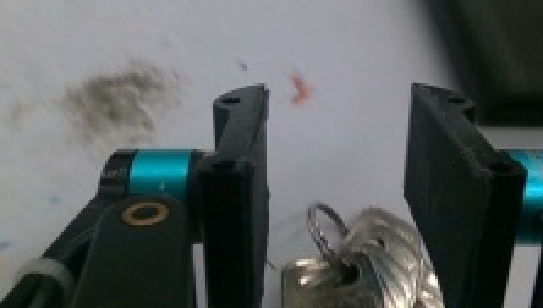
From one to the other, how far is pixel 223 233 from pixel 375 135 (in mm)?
96

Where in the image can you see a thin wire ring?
(328, 226)

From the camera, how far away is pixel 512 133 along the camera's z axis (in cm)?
17.6

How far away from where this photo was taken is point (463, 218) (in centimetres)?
8.1

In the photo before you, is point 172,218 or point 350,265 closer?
point 172,218

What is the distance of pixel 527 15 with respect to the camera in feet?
0.61

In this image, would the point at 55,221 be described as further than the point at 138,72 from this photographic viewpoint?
No

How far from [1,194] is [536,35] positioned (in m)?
0.17

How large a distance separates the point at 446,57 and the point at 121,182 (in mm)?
144

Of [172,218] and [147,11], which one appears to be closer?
[172,218]

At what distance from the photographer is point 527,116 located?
0.579ft

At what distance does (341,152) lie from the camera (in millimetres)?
158

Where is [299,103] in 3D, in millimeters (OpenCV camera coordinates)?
(9, -16, 164)

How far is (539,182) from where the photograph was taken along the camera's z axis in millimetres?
79

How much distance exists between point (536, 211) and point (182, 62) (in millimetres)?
114

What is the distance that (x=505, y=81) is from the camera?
0.17 metres

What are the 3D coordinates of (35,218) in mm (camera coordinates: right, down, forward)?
(-56, 15, 129)

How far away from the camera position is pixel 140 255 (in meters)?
0.07
